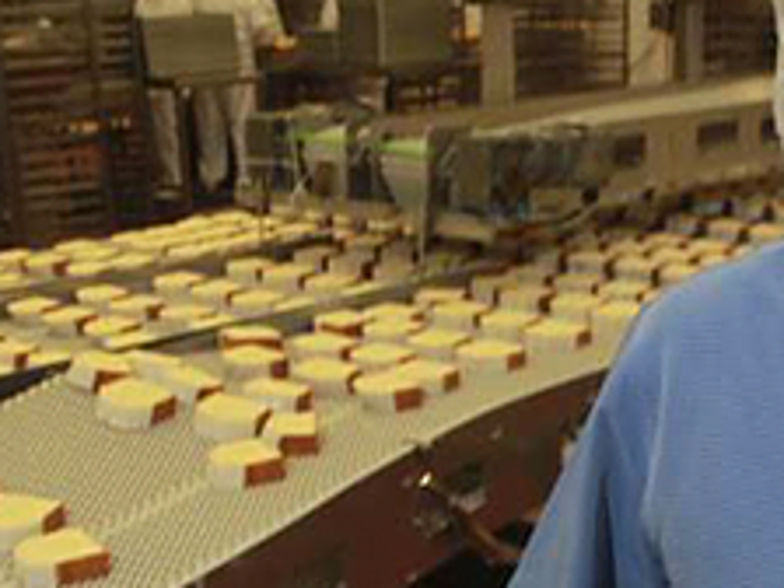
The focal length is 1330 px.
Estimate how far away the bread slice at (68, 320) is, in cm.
249.2
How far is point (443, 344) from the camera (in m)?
2.299
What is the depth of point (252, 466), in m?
1.722
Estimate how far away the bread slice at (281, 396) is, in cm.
199.5
